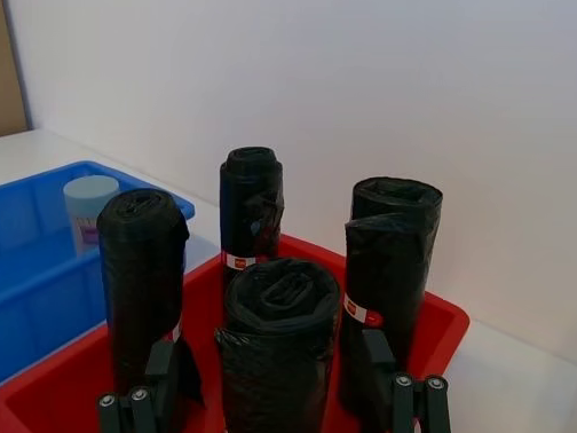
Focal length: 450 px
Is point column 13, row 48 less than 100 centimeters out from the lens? yep
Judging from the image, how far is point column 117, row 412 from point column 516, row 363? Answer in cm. 33.7
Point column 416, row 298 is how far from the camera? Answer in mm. 257
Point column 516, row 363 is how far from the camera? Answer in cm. 37.0
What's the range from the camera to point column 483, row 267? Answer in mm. 393
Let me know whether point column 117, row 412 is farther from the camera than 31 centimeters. nope
